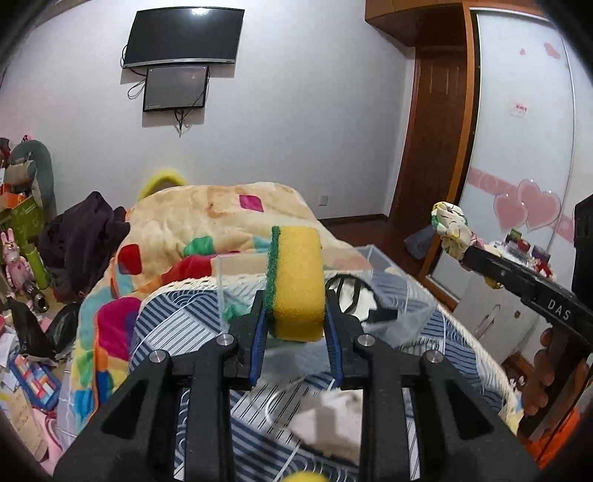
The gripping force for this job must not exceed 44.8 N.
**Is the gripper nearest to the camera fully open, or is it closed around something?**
Closed around an object

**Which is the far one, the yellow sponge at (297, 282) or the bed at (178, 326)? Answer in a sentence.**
It would be the bed.

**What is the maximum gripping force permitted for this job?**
44.8 N

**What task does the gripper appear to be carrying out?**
Moving a sponge above a clear container

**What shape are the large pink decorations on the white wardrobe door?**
The large pink decorations are heart-shaped.

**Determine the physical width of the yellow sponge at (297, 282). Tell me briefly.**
The yellow sponge at (297, 282): about 2.8 cm.

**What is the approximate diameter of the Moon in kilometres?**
About 3,475 kilometres

